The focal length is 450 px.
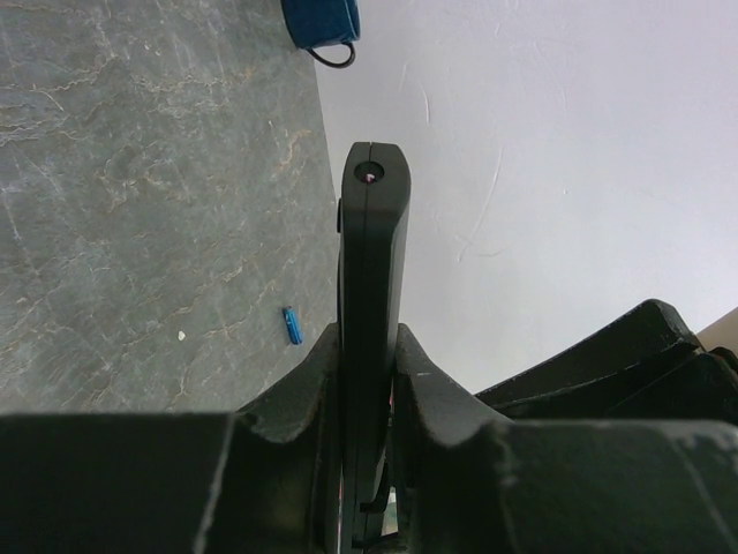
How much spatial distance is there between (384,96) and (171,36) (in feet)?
1.482

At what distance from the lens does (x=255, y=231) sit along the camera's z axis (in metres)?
0.428

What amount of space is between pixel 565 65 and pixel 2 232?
738 millimetres

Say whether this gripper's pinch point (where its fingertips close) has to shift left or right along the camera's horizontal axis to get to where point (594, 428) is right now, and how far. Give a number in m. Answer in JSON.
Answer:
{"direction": "right", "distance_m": 0.019}

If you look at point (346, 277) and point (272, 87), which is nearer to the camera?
point (346, 277)

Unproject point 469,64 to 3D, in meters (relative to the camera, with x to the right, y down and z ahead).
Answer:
(0.147, -0.337, 0.708)

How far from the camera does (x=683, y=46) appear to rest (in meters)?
0.659

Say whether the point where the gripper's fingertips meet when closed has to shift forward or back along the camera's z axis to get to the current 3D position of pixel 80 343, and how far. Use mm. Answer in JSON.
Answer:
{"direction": "forward", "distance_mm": 71}

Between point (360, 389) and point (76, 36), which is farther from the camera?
point (76, 36)

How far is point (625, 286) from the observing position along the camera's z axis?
2.419 ft

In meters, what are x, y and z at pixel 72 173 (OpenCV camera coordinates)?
(-0.155, -0.053, 0.227)

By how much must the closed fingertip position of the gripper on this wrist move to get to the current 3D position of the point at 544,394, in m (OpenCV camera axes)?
(0.065, 0.024, 0.019)

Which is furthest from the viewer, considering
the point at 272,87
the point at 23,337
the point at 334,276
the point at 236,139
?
the point at 334,276

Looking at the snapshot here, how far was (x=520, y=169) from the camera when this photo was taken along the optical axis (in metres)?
0.726

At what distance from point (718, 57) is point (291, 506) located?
86.3 centimetres

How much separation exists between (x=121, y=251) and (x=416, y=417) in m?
0.235

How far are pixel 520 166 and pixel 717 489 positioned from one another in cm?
75.1

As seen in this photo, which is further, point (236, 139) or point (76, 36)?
point (236, 139)

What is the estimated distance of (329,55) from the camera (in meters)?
0.704

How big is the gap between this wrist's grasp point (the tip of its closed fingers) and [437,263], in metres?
0.635

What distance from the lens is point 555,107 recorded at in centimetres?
70.2

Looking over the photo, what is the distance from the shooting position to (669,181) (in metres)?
0.696

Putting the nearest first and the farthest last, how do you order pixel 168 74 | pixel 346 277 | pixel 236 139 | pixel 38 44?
pixel 346 277 < pixel 38 44 < pixel 168 74 < pixel 236 139

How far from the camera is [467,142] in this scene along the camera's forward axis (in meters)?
0.729

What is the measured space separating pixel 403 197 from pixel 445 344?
735 millimetres

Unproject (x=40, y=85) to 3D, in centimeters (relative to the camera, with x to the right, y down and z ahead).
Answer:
(-16.2, -9.3, 21.6)

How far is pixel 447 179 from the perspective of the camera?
0.744m
